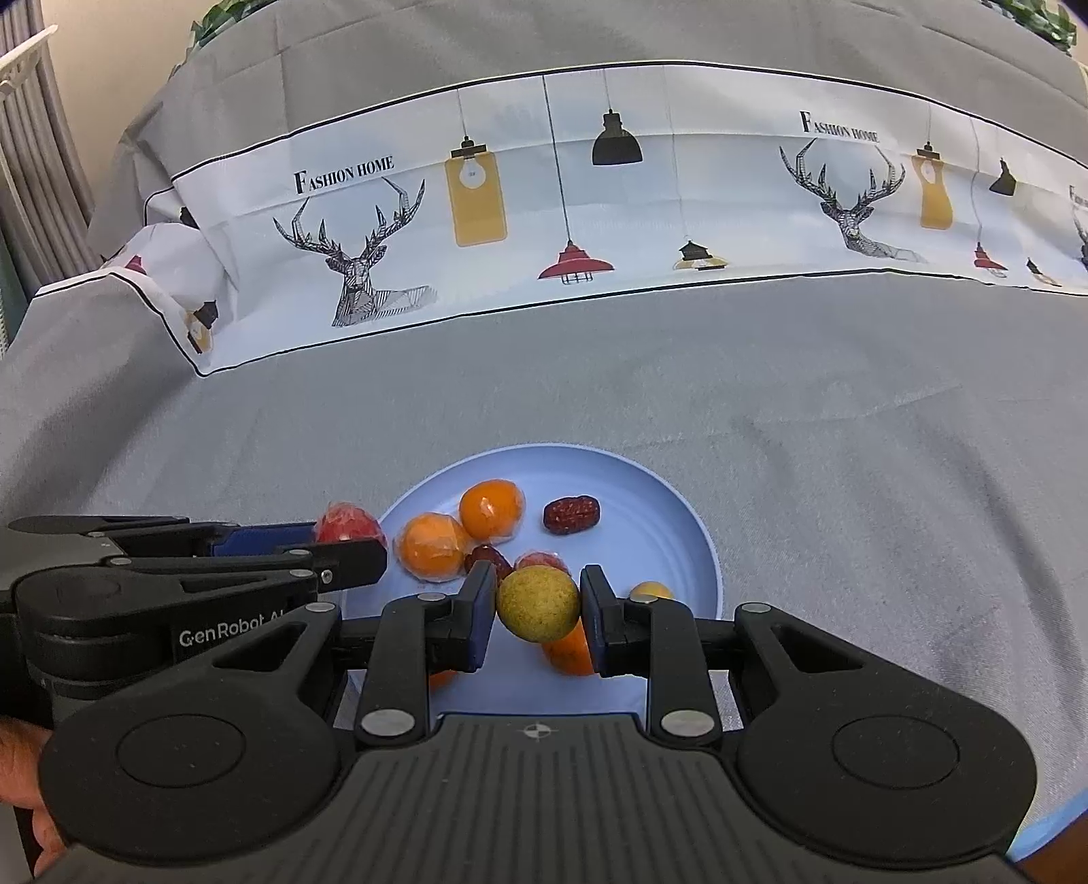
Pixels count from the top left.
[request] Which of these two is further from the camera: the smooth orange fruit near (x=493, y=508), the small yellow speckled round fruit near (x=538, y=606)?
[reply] the smooth orange fruit
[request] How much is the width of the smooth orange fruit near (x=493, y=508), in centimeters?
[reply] about 3.7cm
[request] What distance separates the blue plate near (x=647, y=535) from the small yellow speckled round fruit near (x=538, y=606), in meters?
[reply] about 0.176m
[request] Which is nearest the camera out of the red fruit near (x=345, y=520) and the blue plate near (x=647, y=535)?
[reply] the red fruit
